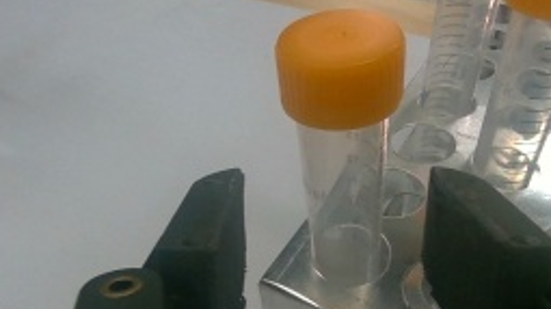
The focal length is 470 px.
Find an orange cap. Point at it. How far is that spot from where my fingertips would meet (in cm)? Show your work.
Where the fingertips would meet: at (339, 239), depth ≈ 11.2 cm
Orange cap: at (338, 50), depth ≈ 7.1 cm
Ahead = object depth − fingertip depth = 7.1 − 11.2 = -4.1 cm
Right of the fingertips ≈ -0.3 cm
Down from the fingertips ≈ -3.1 cm
Distance = √(ahead² + right² + down²) = √((-4.1)² + (-0.3)² + (-3.1)²) = 5.1 cm
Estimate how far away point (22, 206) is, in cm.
22.6
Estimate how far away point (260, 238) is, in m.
0.209
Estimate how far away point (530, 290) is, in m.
0.072
